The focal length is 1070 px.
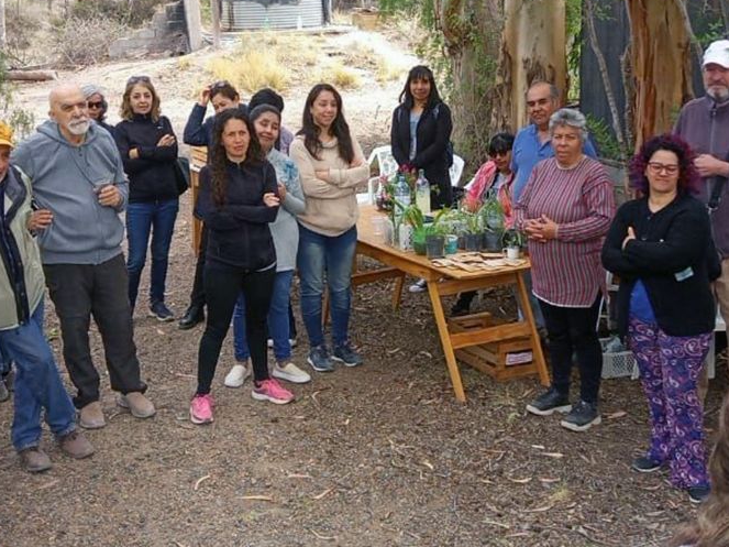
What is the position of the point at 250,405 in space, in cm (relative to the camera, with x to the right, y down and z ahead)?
(-62, 71, 580)

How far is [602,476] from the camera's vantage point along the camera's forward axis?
496 cm

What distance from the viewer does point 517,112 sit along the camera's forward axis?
8305 mm

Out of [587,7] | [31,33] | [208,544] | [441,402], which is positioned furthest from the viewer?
[31,33]

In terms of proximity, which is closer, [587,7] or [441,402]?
[441,402]

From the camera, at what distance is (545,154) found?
234 inches

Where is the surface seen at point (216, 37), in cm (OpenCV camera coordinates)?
(-378, -599, 2680)

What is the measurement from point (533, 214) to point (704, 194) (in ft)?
2.74

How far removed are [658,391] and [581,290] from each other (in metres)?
0.63

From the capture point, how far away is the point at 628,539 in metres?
4.44

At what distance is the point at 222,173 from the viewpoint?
5.33 meters

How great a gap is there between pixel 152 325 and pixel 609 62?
5.38 m

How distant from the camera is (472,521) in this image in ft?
15.1

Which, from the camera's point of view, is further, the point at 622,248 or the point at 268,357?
the point at 268,357

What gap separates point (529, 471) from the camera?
502 cm

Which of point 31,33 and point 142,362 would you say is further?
point 31,33

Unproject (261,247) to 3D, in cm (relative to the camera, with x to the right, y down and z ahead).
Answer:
(-52, -13, 536)

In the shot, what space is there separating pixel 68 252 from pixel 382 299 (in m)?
3.10

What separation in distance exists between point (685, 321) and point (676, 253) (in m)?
0.32

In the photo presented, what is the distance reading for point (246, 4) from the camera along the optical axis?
2984cm

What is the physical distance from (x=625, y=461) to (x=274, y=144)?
2515 millimetres

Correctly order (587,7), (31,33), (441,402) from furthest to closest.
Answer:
(31,33), (587,7), (441,402)

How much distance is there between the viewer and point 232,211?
17.3ft
